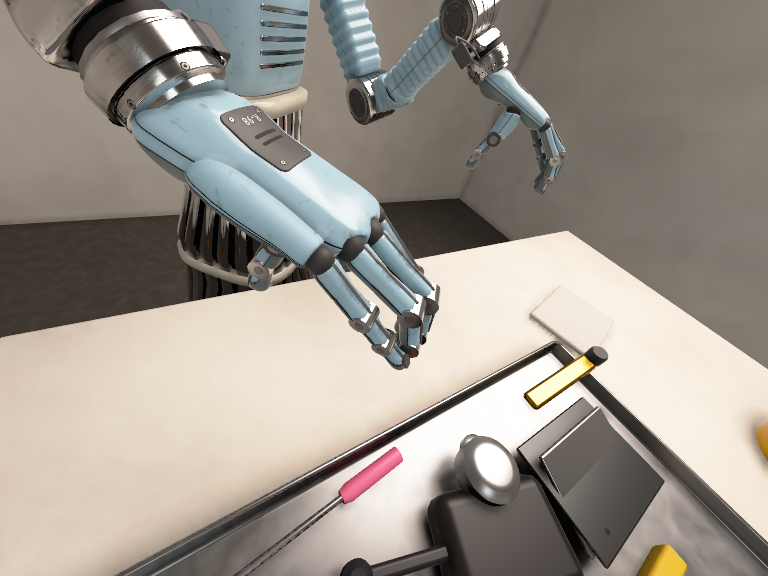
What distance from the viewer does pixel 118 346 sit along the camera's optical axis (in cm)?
43.8

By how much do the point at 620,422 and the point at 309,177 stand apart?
70.2 centimetres

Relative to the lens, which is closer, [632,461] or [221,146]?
[221,146]

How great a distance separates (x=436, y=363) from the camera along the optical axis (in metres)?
0.557

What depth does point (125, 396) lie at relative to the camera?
15.50 inches

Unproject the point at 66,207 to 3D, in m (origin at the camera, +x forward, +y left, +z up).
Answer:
(1.472, 1.594, 0.404)

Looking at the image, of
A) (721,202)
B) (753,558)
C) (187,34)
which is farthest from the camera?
(721,202)

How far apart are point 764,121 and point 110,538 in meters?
2.528

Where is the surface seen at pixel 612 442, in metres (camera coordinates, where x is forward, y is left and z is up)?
(0.479, -0.374, -0.253)

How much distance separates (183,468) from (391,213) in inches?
87.82

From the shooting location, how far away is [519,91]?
1.482 feet

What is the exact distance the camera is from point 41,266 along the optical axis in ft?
4.240

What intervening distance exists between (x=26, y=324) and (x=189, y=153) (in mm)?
1596

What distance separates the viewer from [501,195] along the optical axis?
256.5cm

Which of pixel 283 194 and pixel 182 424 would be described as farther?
pixel 182 424

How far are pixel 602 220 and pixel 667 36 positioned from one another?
3.210 ft

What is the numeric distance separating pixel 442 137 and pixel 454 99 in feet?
0.873

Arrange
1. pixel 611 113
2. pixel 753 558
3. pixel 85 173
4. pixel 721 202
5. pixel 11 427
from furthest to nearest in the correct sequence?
pixel 611 113 > pixel 721 202 > pixel 85 173 > pixel 753 558 > pixel 11 427

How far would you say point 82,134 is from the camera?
1.322 m

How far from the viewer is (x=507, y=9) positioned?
6.200 ft

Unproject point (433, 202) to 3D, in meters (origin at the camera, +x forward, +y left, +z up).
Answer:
(2.750, -0.464, 0.802)

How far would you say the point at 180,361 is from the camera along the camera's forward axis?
1.457ft

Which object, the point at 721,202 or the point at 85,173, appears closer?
the point at 85,173
